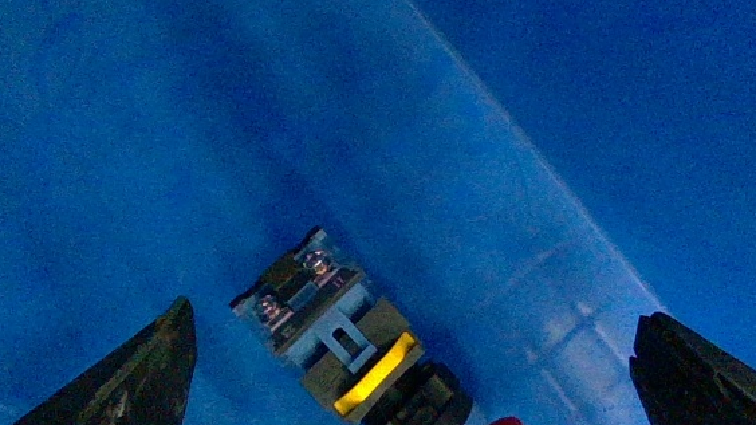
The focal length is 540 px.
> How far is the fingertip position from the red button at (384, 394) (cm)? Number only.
5.0
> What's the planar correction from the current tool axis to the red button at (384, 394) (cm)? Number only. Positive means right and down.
[-0.4, 4.4]
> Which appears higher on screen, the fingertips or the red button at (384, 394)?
the fingertips
